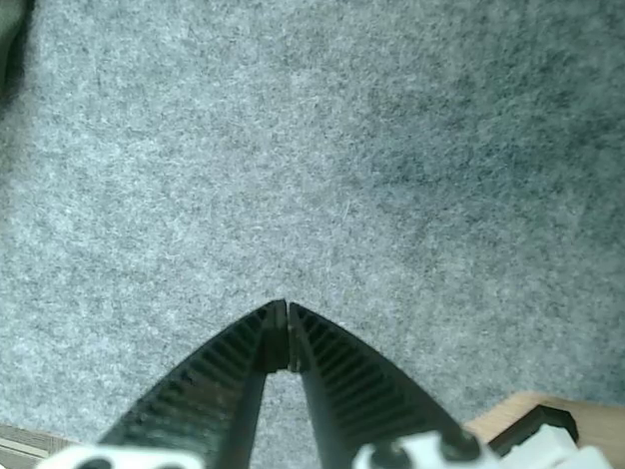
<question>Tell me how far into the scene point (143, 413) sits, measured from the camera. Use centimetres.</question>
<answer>8.8</answer>
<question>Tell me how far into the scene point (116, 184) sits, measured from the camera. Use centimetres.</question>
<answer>18.7</answer>
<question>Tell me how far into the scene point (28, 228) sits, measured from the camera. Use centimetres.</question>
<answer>19.8</answer>
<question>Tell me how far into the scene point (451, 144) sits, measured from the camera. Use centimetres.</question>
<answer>16.5</answer>
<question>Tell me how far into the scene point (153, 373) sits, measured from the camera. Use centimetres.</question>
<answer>21.0</answer>
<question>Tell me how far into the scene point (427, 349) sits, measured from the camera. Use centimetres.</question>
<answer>18.7</answer>
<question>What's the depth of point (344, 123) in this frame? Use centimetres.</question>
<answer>16.7</answer>
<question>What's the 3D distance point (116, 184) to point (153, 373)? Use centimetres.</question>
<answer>8.9</answer>
